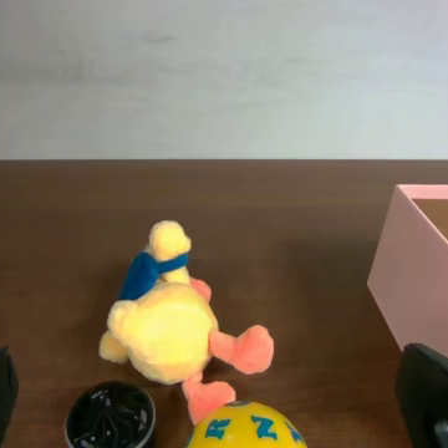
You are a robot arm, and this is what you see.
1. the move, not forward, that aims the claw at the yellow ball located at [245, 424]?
18 mm to the right, 95 mm down.
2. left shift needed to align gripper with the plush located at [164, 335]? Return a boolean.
True
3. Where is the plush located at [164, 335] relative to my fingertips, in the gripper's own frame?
28 mm to the left, 103 mm down, 128 mm forward.
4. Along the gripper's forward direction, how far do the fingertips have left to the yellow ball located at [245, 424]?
Around 58 mm.
